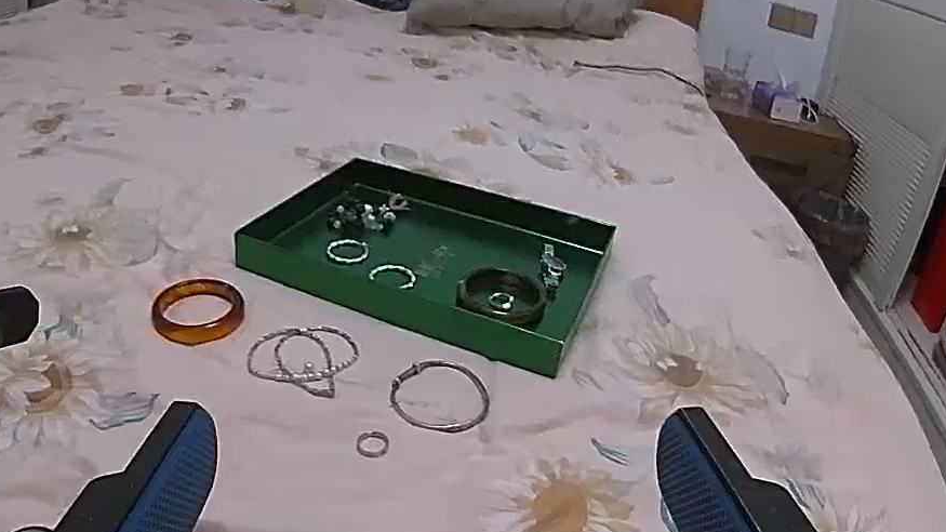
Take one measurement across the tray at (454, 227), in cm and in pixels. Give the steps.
Physical size ≈ 31.0 cm
Edges: (277, 206), (587, 304)
Apparent size = √((587 - 277)² + (304 - 206)²) = 325 px
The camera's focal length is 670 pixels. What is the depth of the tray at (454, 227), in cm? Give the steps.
Depth = focal length · physical size / apparent size = 670 · 31.0 / 325 = 63.9 cm
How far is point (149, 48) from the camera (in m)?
1.261
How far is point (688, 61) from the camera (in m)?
1.497
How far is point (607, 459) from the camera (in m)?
0.412
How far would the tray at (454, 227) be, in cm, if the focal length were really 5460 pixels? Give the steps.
Depth = focal length · physical size / apparent size = 5460 · 31.0 / 325 = 520.8 cm
